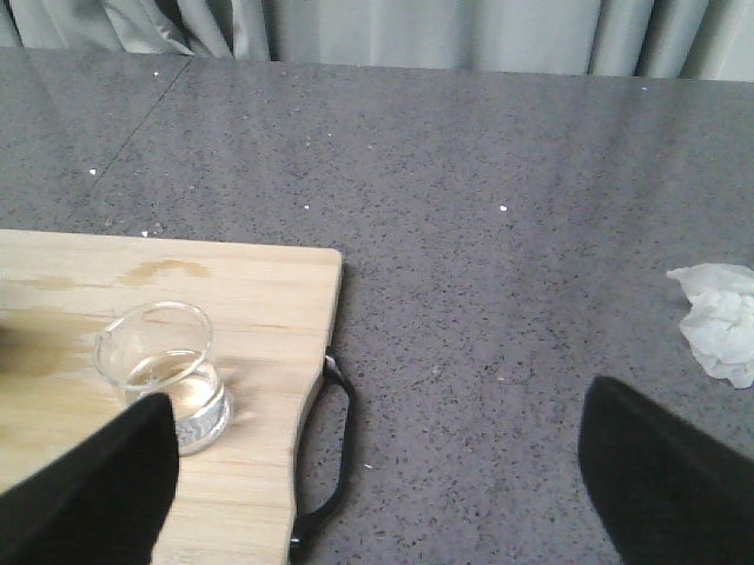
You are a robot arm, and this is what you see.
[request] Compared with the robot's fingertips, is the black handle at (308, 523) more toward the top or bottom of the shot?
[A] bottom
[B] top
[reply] A
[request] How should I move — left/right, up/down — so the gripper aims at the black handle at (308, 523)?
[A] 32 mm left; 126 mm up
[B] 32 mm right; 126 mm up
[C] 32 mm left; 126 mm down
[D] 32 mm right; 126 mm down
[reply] C
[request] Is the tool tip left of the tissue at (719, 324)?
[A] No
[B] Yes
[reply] B
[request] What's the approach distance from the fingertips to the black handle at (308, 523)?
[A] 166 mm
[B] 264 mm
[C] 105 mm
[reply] C
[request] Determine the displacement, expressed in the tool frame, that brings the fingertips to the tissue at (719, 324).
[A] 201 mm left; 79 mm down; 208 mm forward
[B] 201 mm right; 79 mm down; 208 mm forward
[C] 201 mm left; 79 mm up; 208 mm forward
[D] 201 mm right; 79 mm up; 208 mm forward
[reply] B
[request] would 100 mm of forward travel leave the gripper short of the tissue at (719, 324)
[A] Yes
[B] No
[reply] A
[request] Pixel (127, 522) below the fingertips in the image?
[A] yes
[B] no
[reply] A
